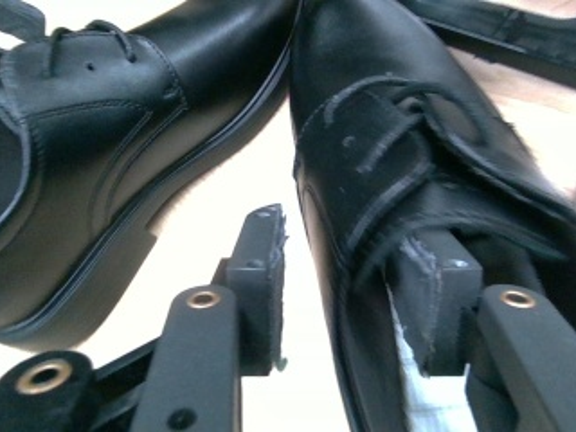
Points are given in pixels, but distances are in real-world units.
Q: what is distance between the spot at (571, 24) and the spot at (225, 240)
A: approximately 8.5 inches
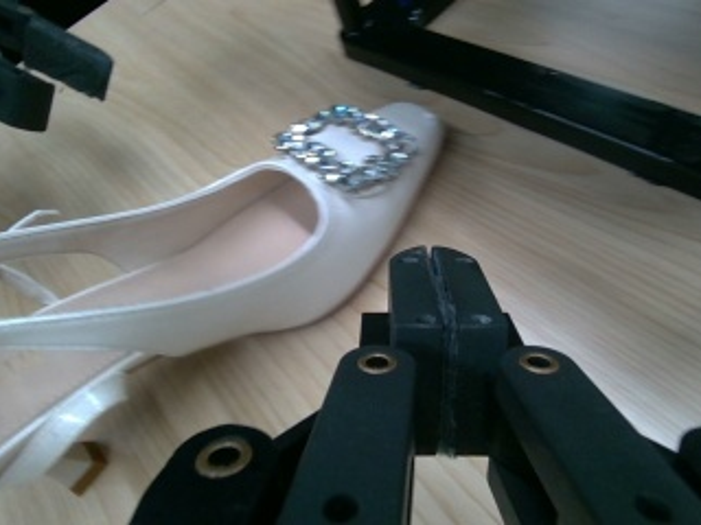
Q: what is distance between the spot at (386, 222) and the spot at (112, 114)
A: approximately 10.0 inches
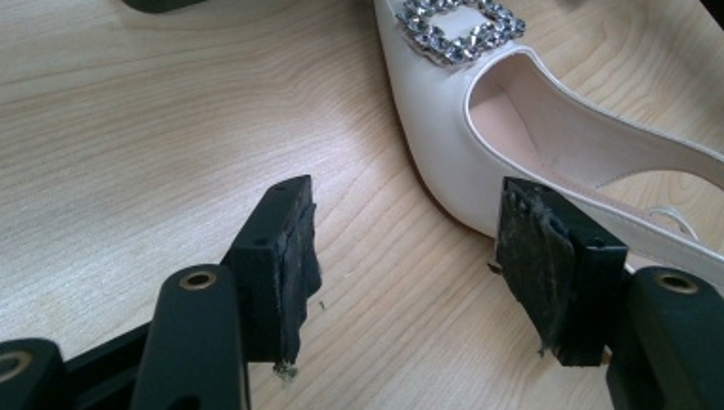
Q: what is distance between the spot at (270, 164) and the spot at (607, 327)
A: approximately 5.0 inches
